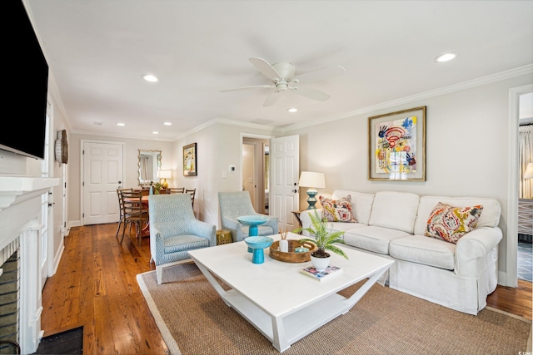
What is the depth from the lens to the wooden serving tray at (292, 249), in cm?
206.6
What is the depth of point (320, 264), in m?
1.835
